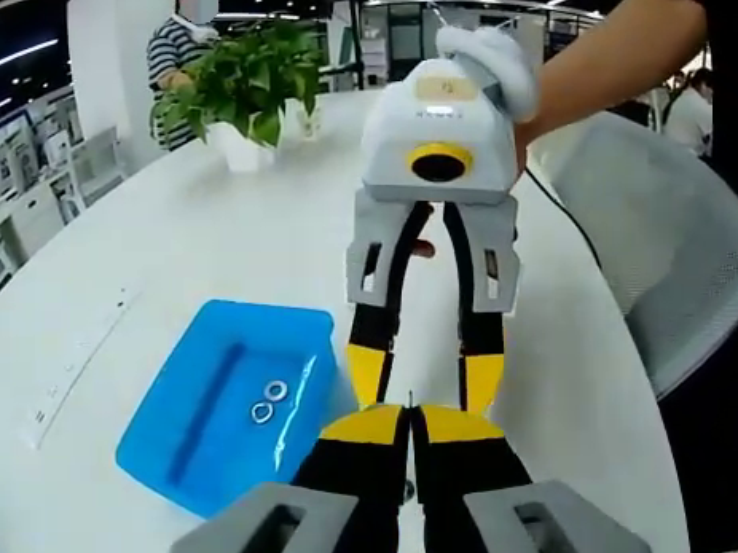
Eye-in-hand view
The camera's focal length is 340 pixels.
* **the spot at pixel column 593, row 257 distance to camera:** 344 mm
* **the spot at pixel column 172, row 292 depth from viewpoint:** 376 mm
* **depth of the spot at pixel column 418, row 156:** 127 mm
